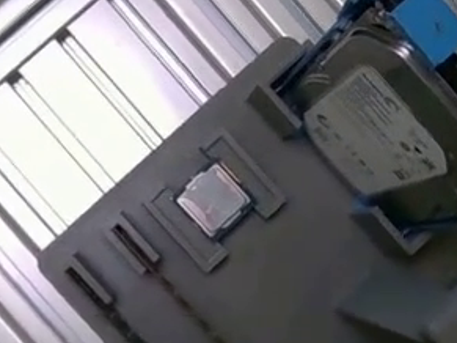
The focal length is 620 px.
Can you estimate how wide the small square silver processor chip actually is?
About 0.034 metres
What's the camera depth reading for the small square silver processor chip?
About 0.357 metres
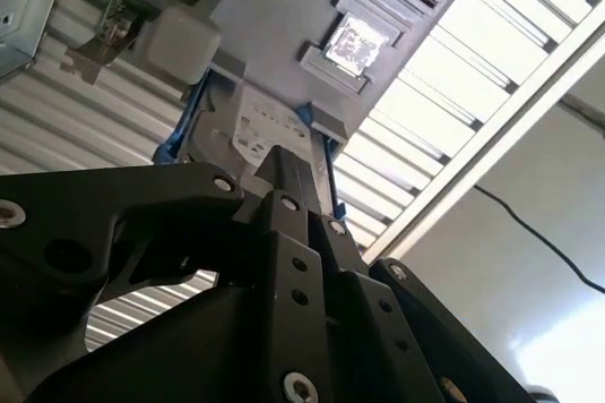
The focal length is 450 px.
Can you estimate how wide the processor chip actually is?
About 0.036 metres
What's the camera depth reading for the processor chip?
About 0.324 metres
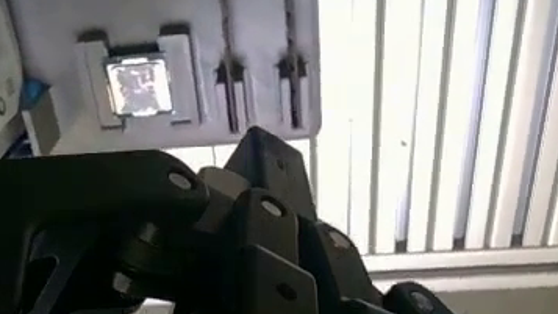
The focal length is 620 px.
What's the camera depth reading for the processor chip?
About 0.349 metres
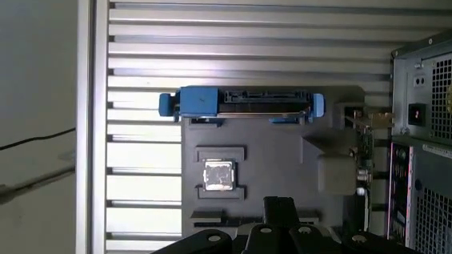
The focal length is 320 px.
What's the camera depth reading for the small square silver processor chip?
About 0.358 metres
